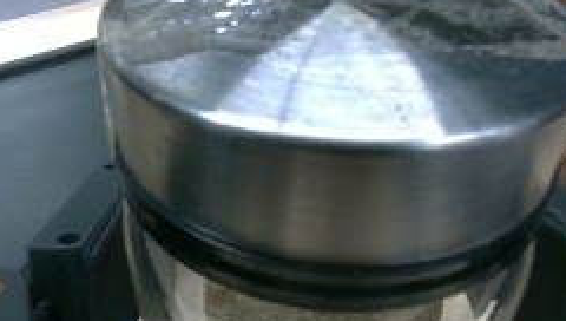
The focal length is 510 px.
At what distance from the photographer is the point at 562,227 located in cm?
7.3

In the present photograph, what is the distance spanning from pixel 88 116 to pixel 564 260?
0.279 meters

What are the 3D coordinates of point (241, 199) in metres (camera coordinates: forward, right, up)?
(0.049, -0.004, -0.004)

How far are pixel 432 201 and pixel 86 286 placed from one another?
46 mm

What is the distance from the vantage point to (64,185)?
0.253 meters

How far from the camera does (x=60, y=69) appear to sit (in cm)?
34.0

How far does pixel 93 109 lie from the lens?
305 mm

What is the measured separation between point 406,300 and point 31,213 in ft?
0.736

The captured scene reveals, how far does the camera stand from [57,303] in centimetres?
6.9

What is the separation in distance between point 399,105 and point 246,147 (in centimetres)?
1.5

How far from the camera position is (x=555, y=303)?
0.074 meters

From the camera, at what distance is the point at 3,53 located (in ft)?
1.244

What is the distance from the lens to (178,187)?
0.172 ft

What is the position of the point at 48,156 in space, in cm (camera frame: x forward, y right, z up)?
(27.1, -12.6, 0.2)

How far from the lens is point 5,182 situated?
0.255 metres

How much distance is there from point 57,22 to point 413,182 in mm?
445

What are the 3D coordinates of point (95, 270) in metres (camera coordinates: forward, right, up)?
(0.069, -0.025, -0.015)

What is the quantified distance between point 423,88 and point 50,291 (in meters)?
0.055
